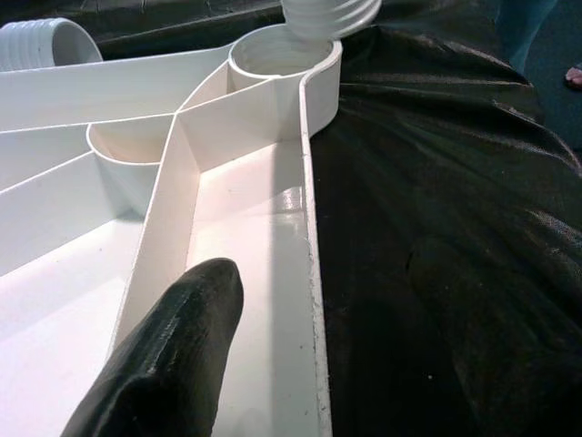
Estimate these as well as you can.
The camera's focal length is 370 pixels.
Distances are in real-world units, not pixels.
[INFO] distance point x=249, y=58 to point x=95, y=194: 4.7 inches
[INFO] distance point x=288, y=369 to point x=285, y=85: 5.0 inches
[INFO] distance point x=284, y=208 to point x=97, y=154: 3.3 inches
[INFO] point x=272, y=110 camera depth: 7.2 inches
